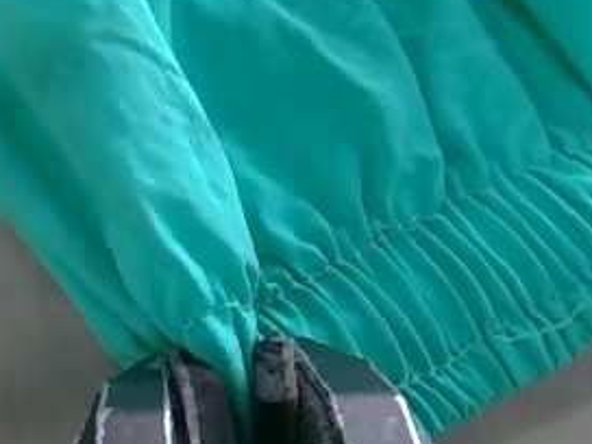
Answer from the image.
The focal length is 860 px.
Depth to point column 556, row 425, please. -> around 11.2 cm
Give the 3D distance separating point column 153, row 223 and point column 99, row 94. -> around 1.9 cm
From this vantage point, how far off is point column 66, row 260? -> around 10.8 cm
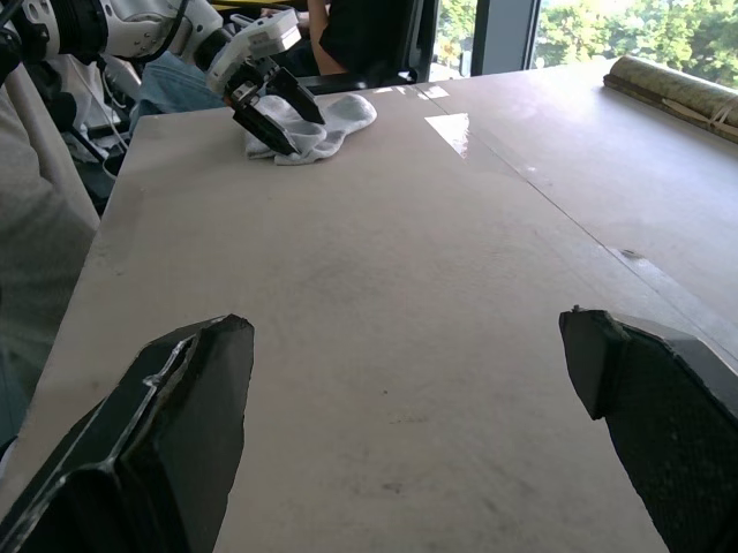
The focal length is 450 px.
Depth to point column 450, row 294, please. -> around 30.4 cm
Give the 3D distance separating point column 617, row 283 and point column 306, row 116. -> around 36.5 cm
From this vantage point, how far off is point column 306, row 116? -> around 50.6 cm
